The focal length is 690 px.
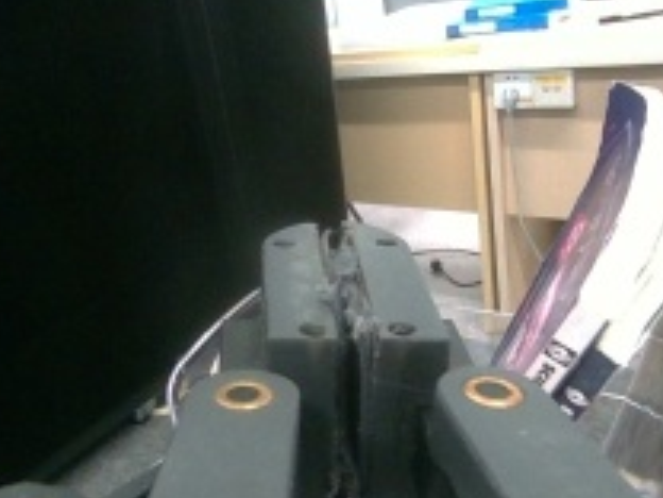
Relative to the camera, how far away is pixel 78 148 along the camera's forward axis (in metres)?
1.295

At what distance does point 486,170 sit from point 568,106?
0.242 meters

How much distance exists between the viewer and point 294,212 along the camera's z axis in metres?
1.524

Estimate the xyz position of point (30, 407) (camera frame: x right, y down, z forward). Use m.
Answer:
(-0.597, 0.313, 1.322)

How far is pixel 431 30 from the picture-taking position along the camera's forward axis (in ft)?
5.763

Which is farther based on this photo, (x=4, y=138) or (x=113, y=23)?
(x=113, y=23)

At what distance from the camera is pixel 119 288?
4.741 ft

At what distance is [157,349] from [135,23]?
714mm

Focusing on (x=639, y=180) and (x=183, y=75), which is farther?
(x=183, y=75)

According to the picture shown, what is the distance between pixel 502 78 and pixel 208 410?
158.5cm

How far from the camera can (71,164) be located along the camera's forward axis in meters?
1.292

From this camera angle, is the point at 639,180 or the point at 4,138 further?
the point at 4,138

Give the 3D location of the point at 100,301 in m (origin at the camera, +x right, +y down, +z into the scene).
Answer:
(-0.484, 0.110, 1.411)

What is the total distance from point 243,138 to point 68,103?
0.379m

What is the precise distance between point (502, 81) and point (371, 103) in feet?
1.133

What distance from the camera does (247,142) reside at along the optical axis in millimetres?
1484

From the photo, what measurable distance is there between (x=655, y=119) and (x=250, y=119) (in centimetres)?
125.7

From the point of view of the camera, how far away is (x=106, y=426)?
1462 millimetres

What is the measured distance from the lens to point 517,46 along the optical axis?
1.507 metres

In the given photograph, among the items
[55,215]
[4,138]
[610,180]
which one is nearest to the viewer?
[610,180]

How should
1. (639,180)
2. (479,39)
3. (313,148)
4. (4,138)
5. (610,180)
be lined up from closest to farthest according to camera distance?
1. (639,180)
2. (610,180)
3. (4,138)
4. (313,148)
5. (479,39)

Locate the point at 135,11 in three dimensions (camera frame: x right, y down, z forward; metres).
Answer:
(-0.392, -0.475, 1.345)

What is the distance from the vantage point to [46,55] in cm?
120.6
